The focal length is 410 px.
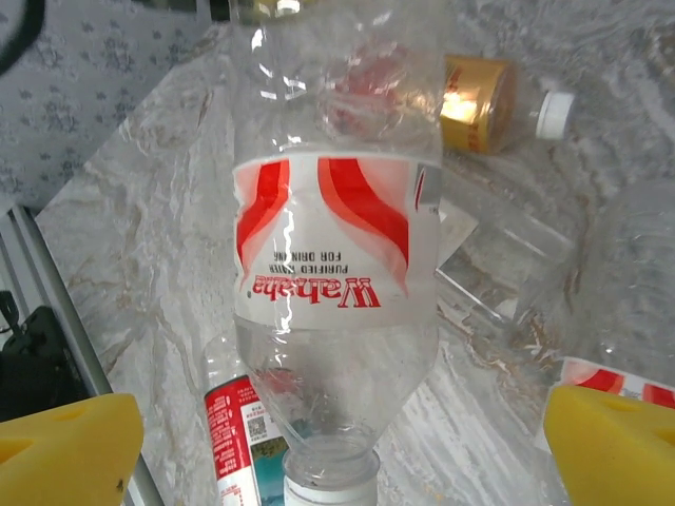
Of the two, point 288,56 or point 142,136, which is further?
point 142,136

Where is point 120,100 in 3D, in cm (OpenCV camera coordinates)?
(-31.4, -22.0, 58.7)

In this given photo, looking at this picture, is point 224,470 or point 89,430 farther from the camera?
point 224,470

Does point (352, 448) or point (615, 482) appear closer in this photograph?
point (615, 482)

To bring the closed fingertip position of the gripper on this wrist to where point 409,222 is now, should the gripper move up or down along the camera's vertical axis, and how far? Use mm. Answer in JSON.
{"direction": "up", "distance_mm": 44}

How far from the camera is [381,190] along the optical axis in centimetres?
10.9

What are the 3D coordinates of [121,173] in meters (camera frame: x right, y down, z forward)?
(-0.269, -0.099, 0.506)

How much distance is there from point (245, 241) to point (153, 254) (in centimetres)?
35.4

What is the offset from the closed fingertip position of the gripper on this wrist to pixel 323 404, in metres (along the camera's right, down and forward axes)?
(-0.006, 0.008, 0.024)

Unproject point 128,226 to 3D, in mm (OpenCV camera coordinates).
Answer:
(-239, -31, 465)

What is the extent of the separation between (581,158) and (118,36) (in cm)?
57.2

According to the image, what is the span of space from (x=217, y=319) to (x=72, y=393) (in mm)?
171

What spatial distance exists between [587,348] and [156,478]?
13.29 inches

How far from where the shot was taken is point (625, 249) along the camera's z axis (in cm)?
26.1

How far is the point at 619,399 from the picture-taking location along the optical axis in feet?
0.271

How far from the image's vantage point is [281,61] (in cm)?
11.3

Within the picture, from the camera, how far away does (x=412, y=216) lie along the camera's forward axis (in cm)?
11.5

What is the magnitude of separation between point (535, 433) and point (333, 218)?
0.710ft

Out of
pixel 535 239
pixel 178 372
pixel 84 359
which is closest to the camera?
pixel 535 239

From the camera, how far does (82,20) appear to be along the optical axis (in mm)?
508

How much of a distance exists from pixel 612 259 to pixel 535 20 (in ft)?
0.729

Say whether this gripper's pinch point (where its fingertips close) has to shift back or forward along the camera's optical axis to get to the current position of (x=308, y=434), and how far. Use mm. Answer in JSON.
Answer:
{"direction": "forward", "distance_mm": 29}

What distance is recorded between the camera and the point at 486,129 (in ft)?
0.911

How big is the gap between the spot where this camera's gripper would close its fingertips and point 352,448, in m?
0.039

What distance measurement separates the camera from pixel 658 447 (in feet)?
0.209

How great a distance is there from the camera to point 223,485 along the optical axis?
0.249m

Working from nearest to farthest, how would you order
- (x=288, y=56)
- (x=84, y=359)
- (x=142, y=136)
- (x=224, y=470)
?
1. (x=288, y=56)
2. (x=224, y=470)
3. (x=84, y=359)
4. (x=142, y=136)
